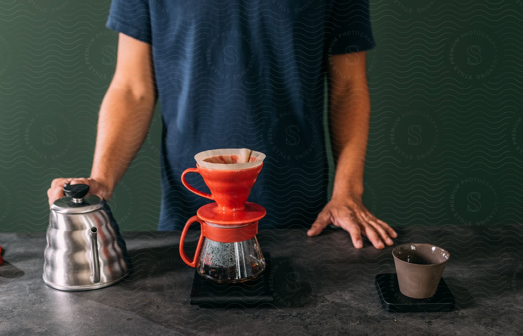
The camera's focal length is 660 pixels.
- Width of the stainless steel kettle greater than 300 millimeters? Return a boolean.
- false
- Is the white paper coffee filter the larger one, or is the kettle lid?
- the white paper coffee filter
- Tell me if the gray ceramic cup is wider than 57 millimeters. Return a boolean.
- true
